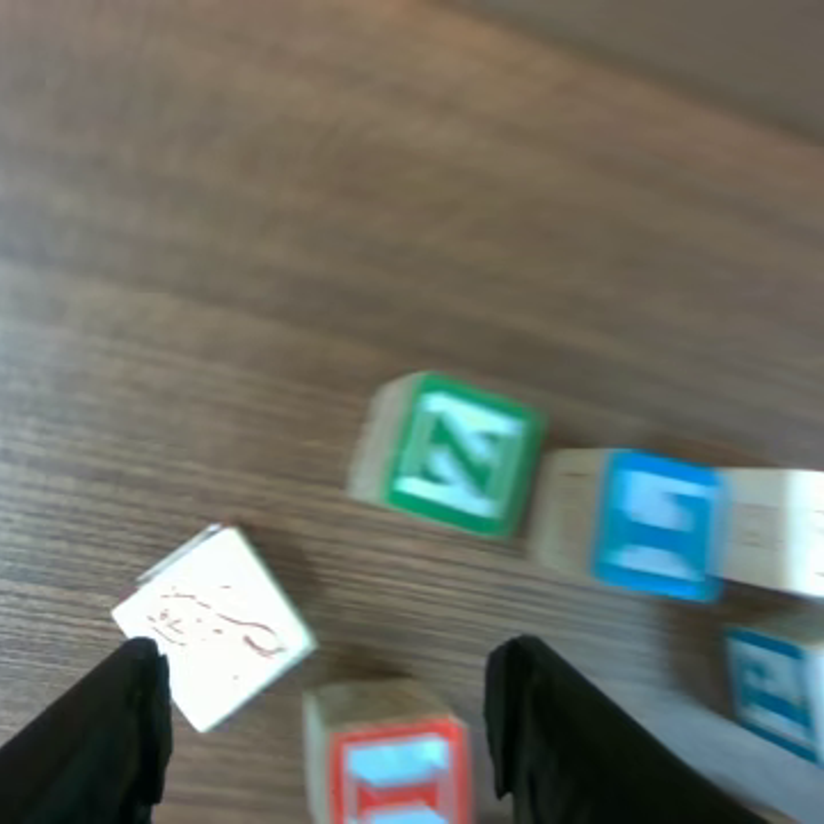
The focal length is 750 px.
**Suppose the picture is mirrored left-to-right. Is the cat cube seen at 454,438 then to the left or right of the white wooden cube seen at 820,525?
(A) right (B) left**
(A) right

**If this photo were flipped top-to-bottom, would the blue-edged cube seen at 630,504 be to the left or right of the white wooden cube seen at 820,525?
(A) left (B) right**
(A) left

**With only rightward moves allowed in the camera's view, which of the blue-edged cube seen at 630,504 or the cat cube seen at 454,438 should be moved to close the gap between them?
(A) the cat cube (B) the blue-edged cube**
(A) the cat cube

